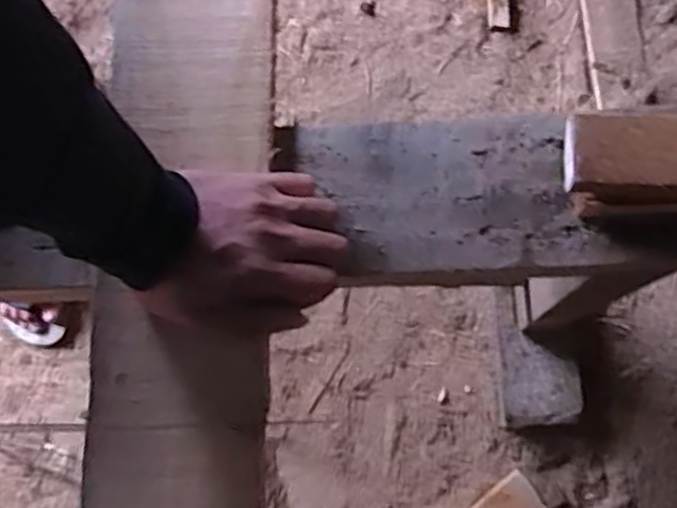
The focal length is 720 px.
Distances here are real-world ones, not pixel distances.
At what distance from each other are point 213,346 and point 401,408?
76.0 cm

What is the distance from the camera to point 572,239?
447 mm

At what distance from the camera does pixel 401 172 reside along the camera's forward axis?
47.0cm

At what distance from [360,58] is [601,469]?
78.7 cm

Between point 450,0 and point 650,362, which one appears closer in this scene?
point 650,362

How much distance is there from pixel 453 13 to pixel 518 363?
24.37 inches

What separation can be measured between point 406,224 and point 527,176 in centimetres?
8.7

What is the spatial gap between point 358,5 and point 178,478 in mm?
1017

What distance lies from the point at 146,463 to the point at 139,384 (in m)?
0.046

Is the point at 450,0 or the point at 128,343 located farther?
the point at 450,0

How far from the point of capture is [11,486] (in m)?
1.203

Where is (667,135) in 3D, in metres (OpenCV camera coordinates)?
(0.184, -0.066, 0.381)

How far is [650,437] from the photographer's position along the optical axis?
3.520ft

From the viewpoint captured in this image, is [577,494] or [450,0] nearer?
[577,494]

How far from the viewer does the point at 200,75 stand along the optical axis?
49.3cm

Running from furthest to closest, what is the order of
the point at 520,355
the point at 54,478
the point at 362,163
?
the point at 54,478
the point at 520,355
the point at 362,163

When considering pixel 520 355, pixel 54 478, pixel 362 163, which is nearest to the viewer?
pixel 362 163

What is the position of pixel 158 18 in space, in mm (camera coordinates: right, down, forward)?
(-124, -163, 504)

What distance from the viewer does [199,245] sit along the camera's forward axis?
1.402ft

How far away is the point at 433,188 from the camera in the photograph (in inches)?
18.37

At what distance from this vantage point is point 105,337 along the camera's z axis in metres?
0.466

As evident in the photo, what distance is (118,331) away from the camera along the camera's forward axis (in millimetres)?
463

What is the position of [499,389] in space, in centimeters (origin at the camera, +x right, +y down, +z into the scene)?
(25.5, 21.5, 112.7)
